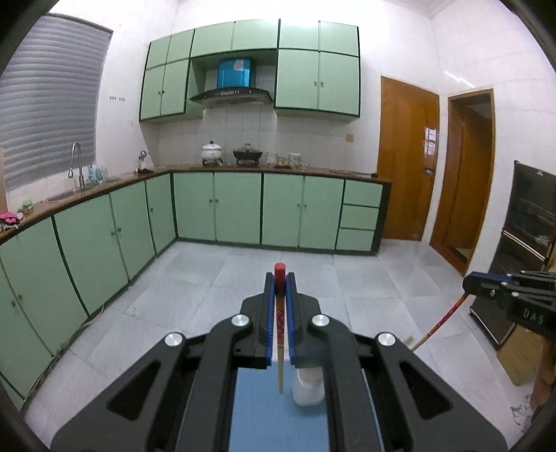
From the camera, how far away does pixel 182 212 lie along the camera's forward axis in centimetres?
207.5

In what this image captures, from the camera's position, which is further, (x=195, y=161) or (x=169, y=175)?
(x=195, y=161)

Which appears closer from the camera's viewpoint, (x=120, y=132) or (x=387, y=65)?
(x=120, y=132)

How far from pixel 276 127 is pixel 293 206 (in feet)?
3.208

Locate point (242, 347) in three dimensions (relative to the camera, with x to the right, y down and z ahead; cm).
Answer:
(-1.3, 4.2, 6.6)

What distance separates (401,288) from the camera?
153.8 centimetres

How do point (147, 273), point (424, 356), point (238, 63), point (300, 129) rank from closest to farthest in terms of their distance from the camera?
1. point (424, 356)
2. point (147, 273)
3. point (238, 63)
4. point (300, 129)

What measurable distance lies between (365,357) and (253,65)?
2.541 metres

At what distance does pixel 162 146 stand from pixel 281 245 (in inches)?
78.87

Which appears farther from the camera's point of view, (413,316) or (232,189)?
(232,189)

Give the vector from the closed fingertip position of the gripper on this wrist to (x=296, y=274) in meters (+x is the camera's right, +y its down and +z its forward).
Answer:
(0.143, 0.350, 1.622)

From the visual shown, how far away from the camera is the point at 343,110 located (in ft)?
5.519

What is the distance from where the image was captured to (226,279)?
63.87 inches

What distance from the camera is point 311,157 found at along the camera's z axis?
7.554 ft

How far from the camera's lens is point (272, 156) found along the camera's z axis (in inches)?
76.66

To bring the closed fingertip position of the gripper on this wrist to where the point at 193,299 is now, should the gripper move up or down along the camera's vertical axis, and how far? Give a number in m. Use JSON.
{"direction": "down", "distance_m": 0.466}

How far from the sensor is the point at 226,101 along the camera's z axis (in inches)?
75.31

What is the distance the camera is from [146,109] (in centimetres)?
178.0

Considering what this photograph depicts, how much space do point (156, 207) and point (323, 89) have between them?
187.8 cm

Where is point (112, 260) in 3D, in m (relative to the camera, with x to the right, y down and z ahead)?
(-1.185, 0.232, 1.162)

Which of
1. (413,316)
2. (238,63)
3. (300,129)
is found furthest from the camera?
(300,129)

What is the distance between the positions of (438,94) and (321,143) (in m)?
1.870

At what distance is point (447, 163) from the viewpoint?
200.3 centimetres

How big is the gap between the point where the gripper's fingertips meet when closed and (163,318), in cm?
135.0

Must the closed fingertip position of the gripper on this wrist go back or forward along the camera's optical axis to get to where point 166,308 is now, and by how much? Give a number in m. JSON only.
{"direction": "forward", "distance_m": 1.079}

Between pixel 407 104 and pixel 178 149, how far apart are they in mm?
2939

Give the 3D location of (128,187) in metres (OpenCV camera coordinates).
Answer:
(-1.150, -0.310, 1.306)
